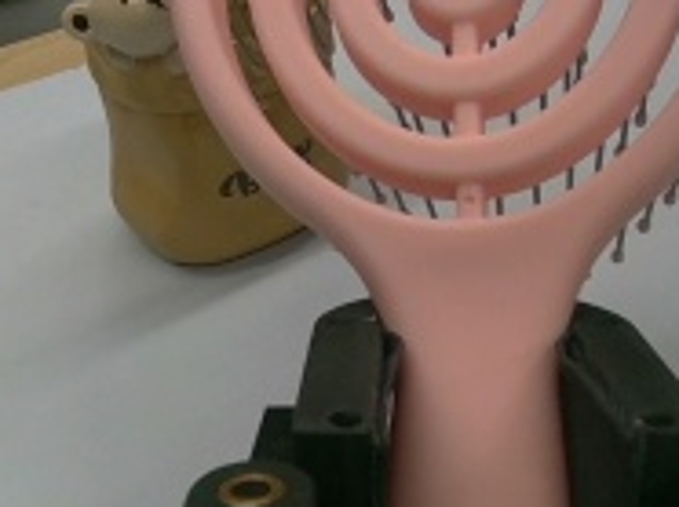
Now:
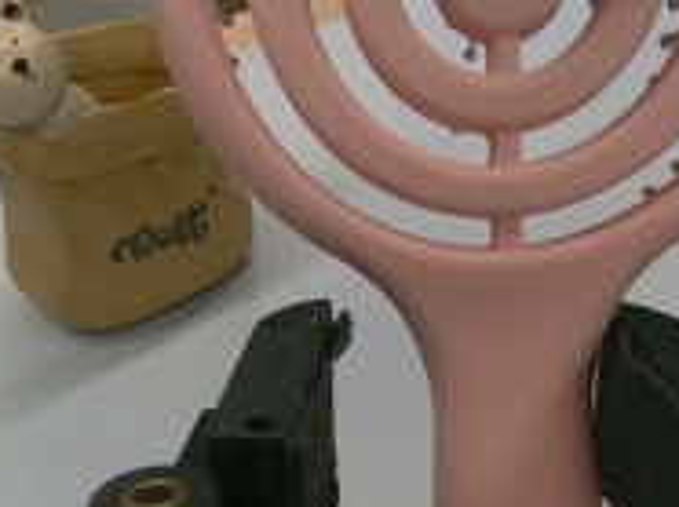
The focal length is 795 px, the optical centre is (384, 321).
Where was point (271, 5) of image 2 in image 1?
moved
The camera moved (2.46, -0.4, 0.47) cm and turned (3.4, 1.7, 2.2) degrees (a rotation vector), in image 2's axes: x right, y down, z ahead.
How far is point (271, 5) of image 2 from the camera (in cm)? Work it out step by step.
In image 1: it moved, so can't triangulate
Depth ≈ 7.1 cm
